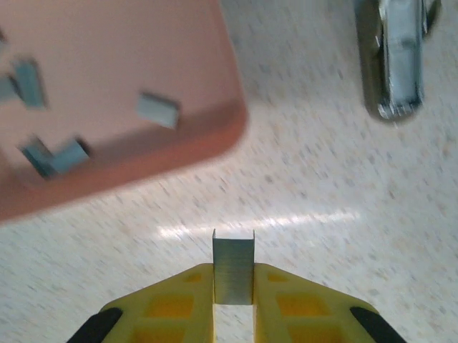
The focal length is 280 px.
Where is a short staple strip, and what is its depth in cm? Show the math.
Location: (234, 265)
Edges: (213, 267), (254, 267)
Apparent size = 254 − 213 = 41 px
Real size ≈ 1.2 cm
Depth = focal length × real size ÷ apparent size = 280 × 1.2 ÷ 41 = 8.2 cm
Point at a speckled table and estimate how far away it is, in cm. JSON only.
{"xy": [308, 178], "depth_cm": 17.6}
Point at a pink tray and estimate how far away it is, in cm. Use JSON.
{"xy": [142, 43], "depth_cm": 16.1}
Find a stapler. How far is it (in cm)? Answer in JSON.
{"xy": [401, 58], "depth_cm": 13.3}
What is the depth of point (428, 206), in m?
0.172
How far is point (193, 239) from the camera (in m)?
0.197
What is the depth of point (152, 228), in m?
0.198
